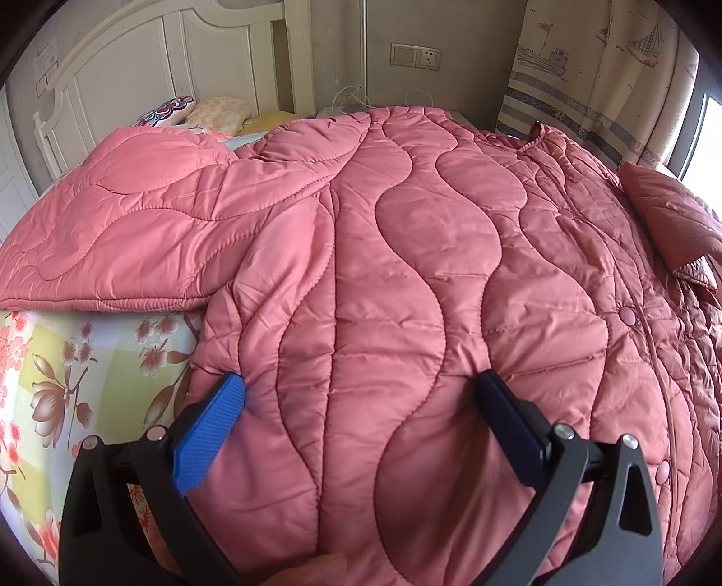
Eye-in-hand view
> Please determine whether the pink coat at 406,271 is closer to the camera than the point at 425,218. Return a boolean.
True
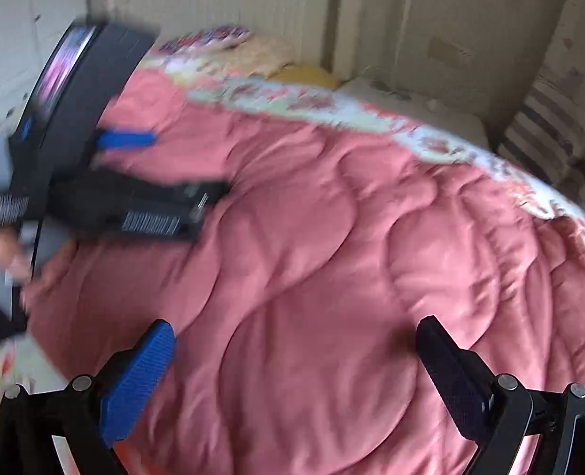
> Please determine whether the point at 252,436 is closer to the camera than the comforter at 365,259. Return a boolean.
True
